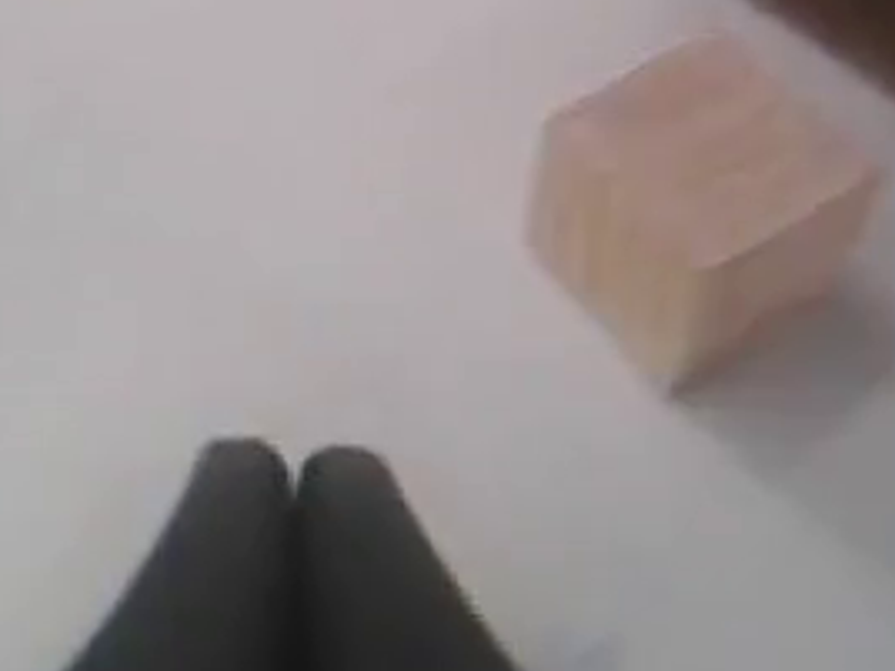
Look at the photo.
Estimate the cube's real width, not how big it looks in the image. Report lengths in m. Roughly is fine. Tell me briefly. roughly 0.08 m
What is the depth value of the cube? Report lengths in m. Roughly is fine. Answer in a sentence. The cube sits about 0.41 m away.
